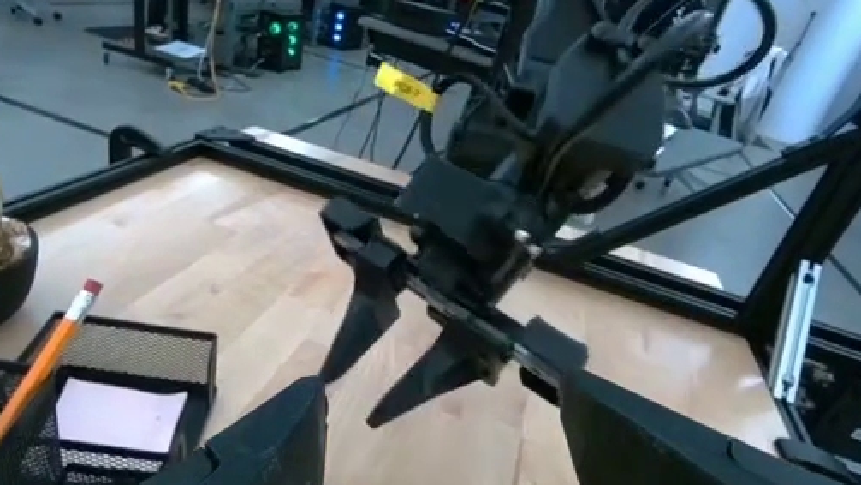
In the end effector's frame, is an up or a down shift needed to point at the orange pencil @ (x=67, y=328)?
down

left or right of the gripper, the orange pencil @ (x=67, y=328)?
left

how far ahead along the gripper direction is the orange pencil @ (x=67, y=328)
12.7cm

